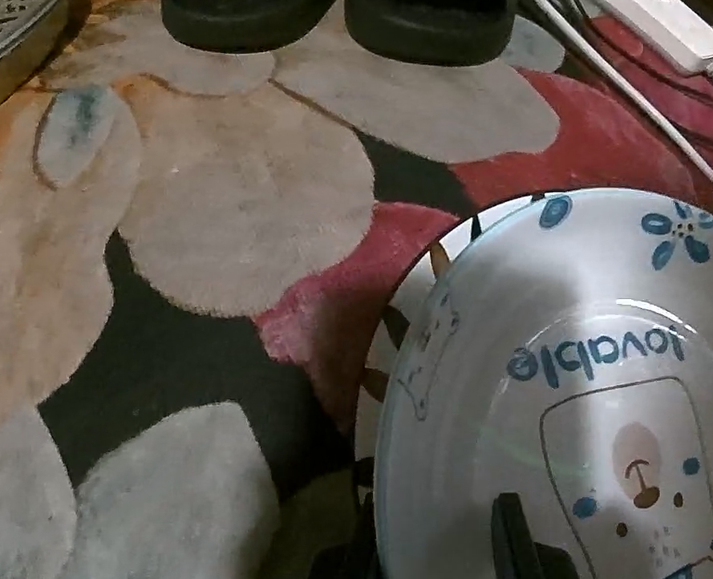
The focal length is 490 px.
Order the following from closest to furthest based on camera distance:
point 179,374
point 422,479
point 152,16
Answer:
point 422,479
point 179,374
point 152,16

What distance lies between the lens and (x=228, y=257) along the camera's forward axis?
18.5 cm

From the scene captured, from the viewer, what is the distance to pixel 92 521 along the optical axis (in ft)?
0.455

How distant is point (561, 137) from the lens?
232 mm

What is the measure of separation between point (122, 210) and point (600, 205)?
179mm

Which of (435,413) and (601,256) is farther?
(601,256)

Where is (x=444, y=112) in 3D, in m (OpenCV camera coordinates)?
(0.039, -0.088, 0.229)

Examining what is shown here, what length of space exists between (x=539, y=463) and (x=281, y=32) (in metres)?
0.235

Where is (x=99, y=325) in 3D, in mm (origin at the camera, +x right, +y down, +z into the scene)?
(-98, 9, 169)

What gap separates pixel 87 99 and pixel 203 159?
91 millimetres

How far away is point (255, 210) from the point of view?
0.638 ft

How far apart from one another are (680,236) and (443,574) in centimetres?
12.9

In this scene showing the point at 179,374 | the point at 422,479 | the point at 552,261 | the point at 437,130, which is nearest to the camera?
the point at 422,479

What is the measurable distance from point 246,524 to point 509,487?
85 millimetres

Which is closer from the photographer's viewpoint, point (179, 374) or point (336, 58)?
point (179, 374)

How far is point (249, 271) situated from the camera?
0.183m

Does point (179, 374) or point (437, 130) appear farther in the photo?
point (437, 130)

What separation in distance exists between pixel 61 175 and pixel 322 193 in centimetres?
12.6

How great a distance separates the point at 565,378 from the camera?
134 mm

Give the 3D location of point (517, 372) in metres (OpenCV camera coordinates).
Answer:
(0.045, 0.023, 0.132)

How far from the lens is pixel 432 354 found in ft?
0.369

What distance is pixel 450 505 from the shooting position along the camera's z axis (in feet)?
0.364

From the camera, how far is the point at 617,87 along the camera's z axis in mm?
262
